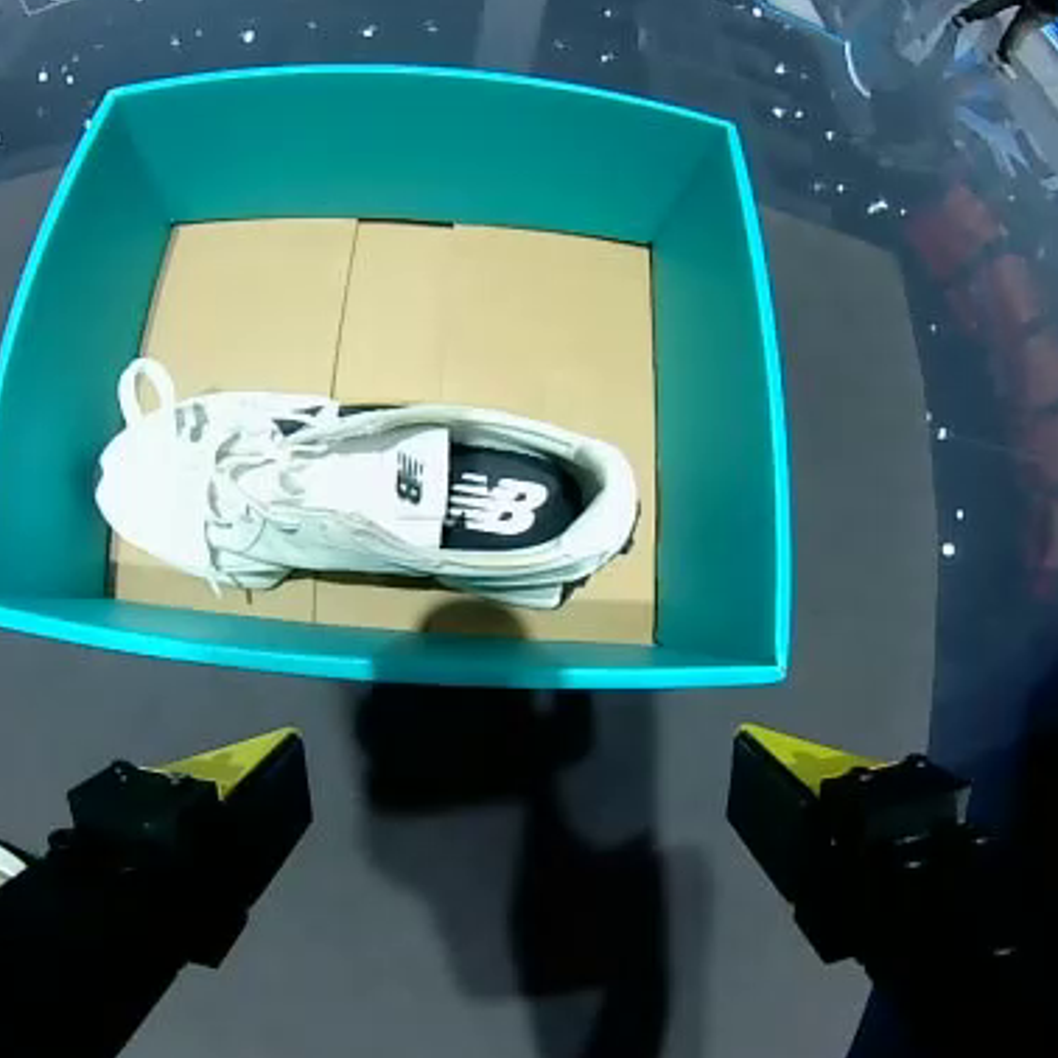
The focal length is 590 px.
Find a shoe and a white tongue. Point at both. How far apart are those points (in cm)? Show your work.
Shoe: pixel (247, 491), depth: about 24.7 cm
White tongue: pixel (390, 482), depth: about 25.3 cm
Offset in the image plane: about 6.6 cm
Depth offset = 25.3 - 24.7 = 0.6 cm
Straight-line distance = sqrt(offset in the image plane^2 + depth offset^2) = sqrt(6.6^2 + 0.6^2) = 6.6 cm
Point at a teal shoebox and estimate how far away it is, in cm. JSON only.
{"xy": [323, 141], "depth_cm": 28.4}
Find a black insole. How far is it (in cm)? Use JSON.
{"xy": [516, 499], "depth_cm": 30.6}
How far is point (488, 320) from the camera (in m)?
0.369
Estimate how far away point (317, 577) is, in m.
0.334
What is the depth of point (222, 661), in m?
0.197
